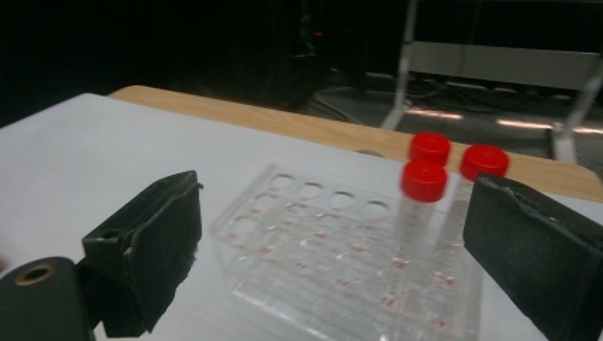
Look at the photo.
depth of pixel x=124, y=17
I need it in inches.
51.5 in, roughly.
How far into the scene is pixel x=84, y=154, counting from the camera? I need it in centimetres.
I'd estimate 41.5 cm.
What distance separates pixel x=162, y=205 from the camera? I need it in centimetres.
Pixel x=162, y=205 sits about 7.1 cm away.
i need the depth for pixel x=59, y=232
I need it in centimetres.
Approximately 30.2 cm.
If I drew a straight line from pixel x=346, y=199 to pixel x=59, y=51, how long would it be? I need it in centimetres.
roughly 129.1 cm
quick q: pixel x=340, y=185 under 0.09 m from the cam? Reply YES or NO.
NO.
